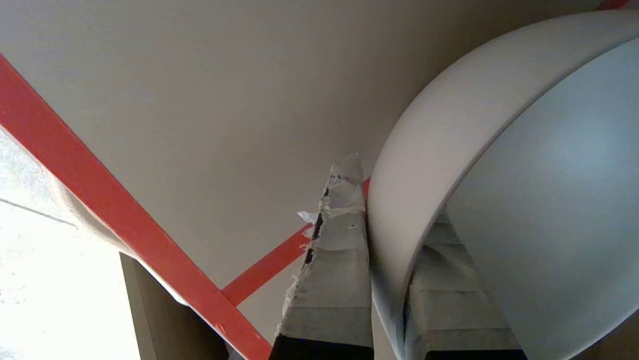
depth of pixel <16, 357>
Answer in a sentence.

Pixel <16, 357> is at a depth of 59.9 cm.

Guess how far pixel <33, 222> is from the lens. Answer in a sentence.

In this image, the depth of pixel <33, 222> is roughly 54.7 cm.

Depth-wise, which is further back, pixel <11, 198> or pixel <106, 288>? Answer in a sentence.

Of pixel <11, 198> and pixel <106, 288>, the one with the larger depth is pixel <106, 288>.

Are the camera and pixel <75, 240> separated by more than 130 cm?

no

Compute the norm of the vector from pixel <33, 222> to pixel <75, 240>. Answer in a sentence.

The real-world distance between pixel <33, 222> and pixel <75, 240> is approximately 5.8 cm.

